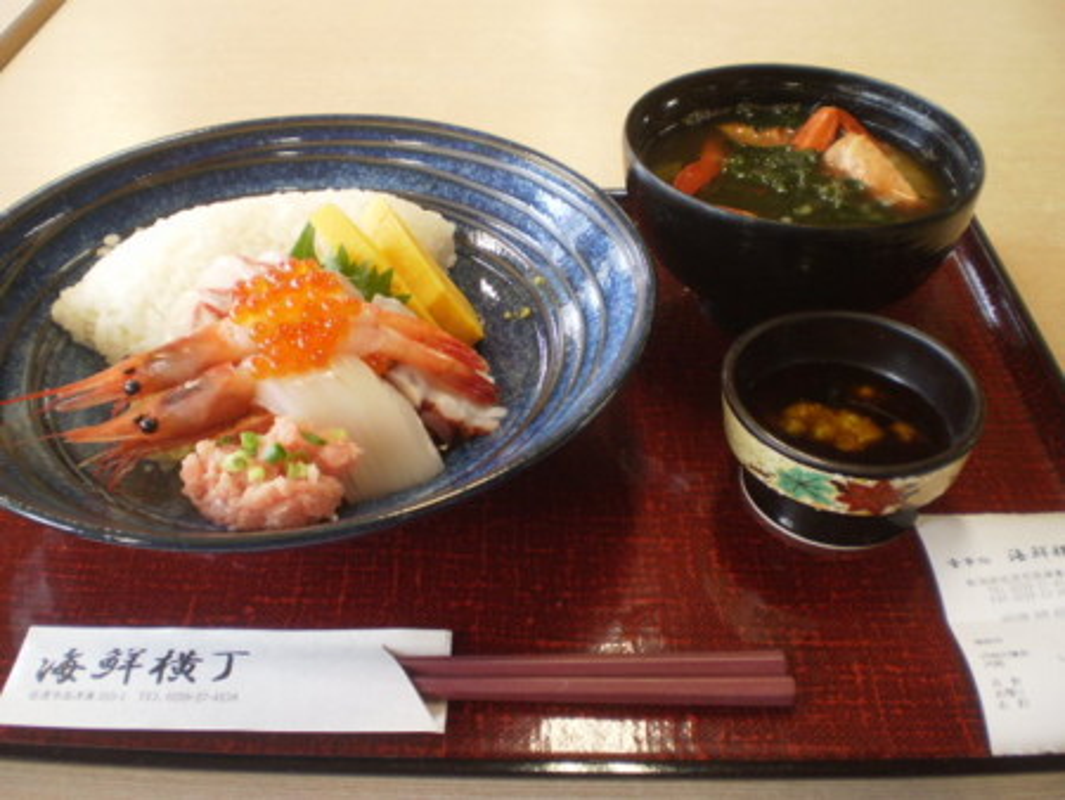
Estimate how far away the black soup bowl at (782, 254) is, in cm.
45.8
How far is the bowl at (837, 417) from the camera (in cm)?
38.0
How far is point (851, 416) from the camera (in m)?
0.357
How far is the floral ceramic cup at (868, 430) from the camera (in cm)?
38.0
